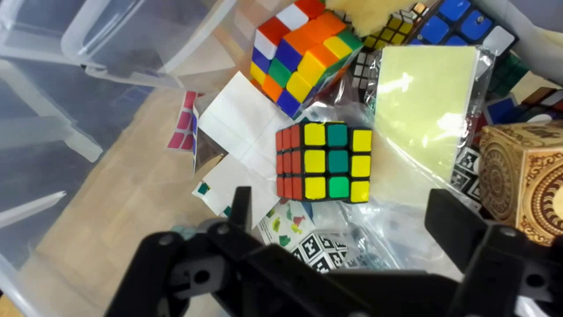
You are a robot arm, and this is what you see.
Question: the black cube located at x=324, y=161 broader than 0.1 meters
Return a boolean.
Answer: False

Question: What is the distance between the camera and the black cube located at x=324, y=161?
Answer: 22.5 centimeters

